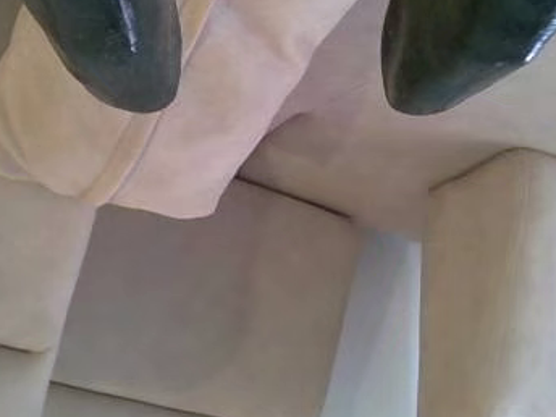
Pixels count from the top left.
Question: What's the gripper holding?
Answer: Nothing is held between the gripper's two fingers.

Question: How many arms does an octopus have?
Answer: An octopus has eight arms.

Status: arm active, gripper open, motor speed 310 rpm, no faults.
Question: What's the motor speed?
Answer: 310 rpm

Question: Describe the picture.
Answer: Two dark, shiny gripper tips show at the top, with a peach-coloured fabric item and beige padded furniture in view.

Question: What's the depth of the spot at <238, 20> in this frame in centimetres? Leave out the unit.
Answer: 48.4

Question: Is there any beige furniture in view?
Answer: Yes, beige padded furniture fills much of the view.

